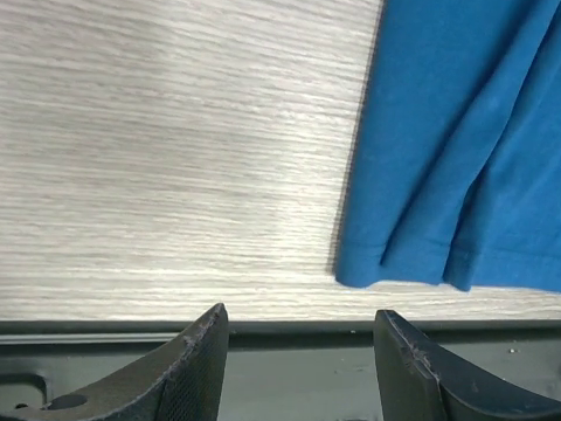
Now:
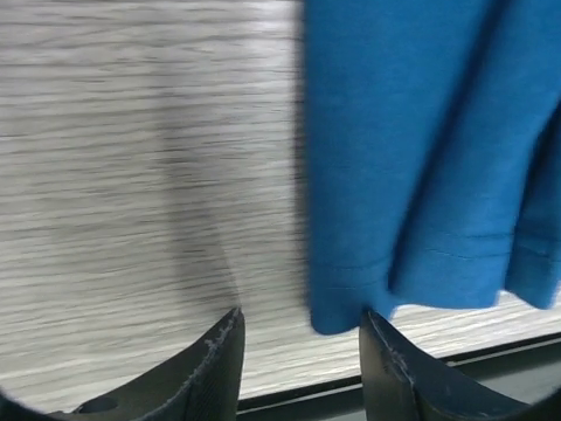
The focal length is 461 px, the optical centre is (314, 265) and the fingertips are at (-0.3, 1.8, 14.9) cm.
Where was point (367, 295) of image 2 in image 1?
[370, 263]
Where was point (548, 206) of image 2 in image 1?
[470, 232]
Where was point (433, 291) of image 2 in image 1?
[405, 268]
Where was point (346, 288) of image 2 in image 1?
[359, 257]
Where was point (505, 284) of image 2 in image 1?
[444, 274]
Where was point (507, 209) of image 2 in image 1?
[448, 230]
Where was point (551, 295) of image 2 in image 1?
[471, 280]
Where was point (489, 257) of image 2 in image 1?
[436, 255]
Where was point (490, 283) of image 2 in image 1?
[436, 270]
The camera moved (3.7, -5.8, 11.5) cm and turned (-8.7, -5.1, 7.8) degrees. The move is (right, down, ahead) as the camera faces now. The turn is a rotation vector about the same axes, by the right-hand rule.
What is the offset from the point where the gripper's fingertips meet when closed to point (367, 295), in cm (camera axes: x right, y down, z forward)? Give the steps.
Same point in image 1: (370, 263)
Lens distortion: small
Without the rotation = (370, 263) rotated by (8.7, 5.1, -7.8) degrees = (408, 181)
Parallax in y = 181 − 295 = -114 px
Pixels from centre = 181 − 265 = -84 px
Depth = (focal length × move down − pixels from centre × move ahead) / parallax = (461 × (-5.8) − (-84) × 11.5) / (-114) = (-2673.8 − (-966)) / (-114) = -1707.8 / (-114) = 15.0 cm
Right of the camera = (x − centre x) × depth / focal length = (367 − 314) × 15.0 / 461 = 1.7 cm
Down from the camera = (y − centre y) × depth / focal length = (295 − 265) × 15.0 / 461 = 1.0 cm
From the fingertips = (right, down, depth) − fingertips = (1.7, 1.0, 15.0) − (-0.3, 1.8, 14.9) = (2.0, -0.8, 0.1) cm
Would closing now pinch that exact spot? maybe
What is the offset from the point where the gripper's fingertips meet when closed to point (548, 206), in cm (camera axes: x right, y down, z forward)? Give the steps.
Same point in image 1: (470, 232)
Lens distortion: small
Without the rotation = (470, 232) rotated by (8.7, 5.1, -7.8) degrees = (511, 133)
Parallax in y = 133 − 206 = -73 px
Pixels from centre = 133 − 265 = -132 px
Depth = (focal length × move down − pixels from centre × move ahead) / parallax = (461 × (-5.8) − (-132) × 11.5) / (-73) = (-2673.8 − (-1518)) / (-73) = -1155.8 / (-73) = 15.8 cm
Right of the camera = (x − centre x) × depth / focal length = (548 − 314) × 15.8 / 461 = 8.0 cm
Down from the camera = (y − centre y) × depth / focal length = (206 − 265) × 15.8 / 461 = -2.0 cm
From the fingertips = (right, down, depth) − fingertips = (8.0, -2.0, 15.8) − (-0.3, 1.8, 14.9) = (8.3, -3.8, 0.9) cm
Would closing now pinch that exact spot? no
